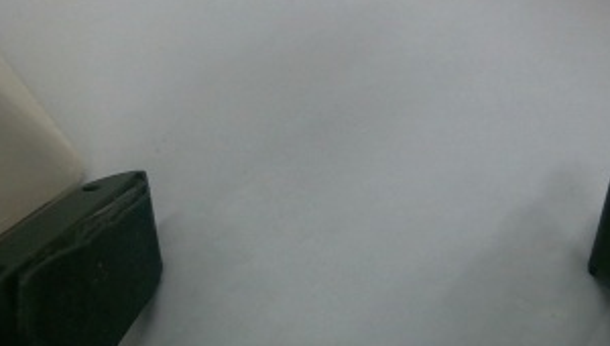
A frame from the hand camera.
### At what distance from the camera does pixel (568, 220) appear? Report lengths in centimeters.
10.0 cm

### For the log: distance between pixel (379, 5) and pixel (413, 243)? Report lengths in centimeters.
7.3 cm

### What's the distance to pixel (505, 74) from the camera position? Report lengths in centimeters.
11.9 cm

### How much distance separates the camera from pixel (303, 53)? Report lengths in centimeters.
12.4 cm

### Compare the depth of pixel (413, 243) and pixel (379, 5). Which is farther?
pixel (379, 5)

